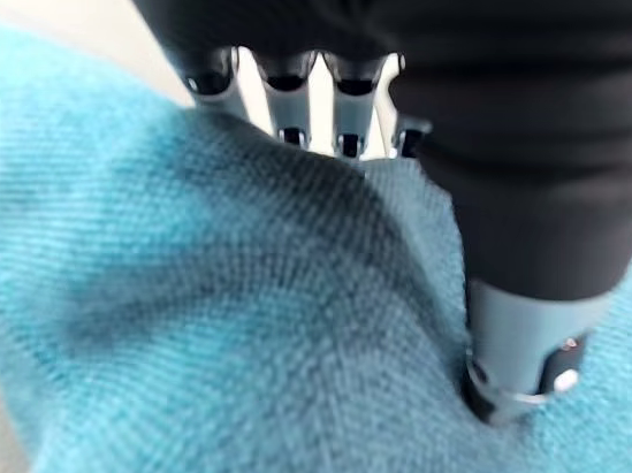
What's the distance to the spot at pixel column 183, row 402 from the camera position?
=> 7.7 cm
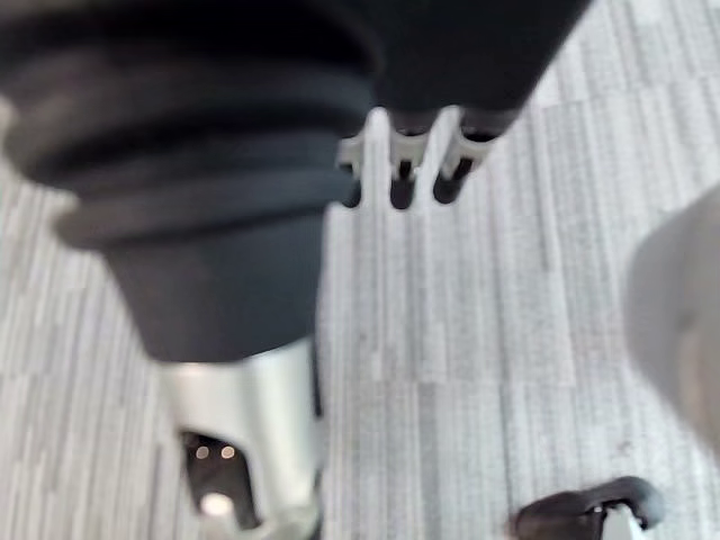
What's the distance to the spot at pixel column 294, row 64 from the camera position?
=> 5.0 cm
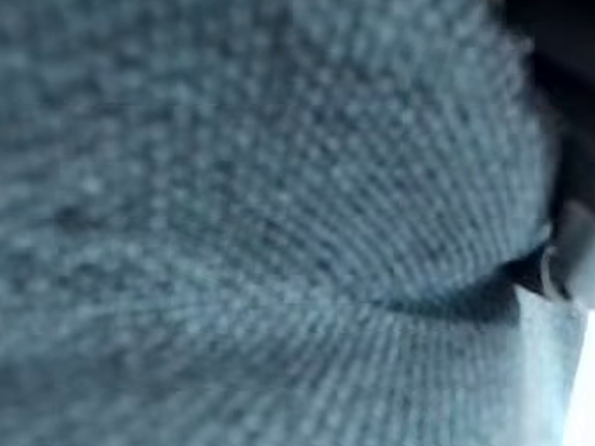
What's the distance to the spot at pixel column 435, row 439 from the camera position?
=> 6.8 cm
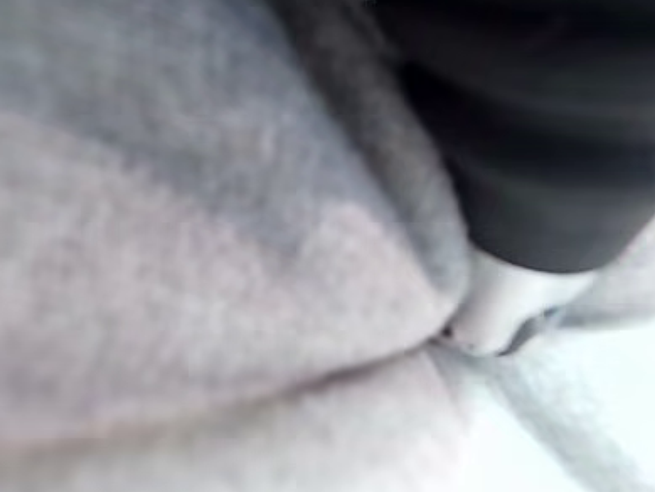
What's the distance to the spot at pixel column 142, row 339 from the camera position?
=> 6.5 cm
